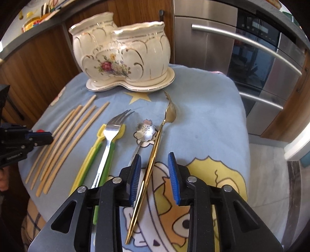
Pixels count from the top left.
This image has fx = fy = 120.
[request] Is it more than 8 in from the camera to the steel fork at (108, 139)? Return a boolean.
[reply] false
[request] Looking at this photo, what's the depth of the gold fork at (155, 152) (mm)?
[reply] 136 mm
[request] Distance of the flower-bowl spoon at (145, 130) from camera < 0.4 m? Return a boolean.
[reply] true
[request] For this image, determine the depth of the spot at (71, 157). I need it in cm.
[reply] 13.8 cm
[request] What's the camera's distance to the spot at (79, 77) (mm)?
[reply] 269 mm
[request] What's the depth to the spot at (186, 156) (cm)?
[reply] 13.2 cm
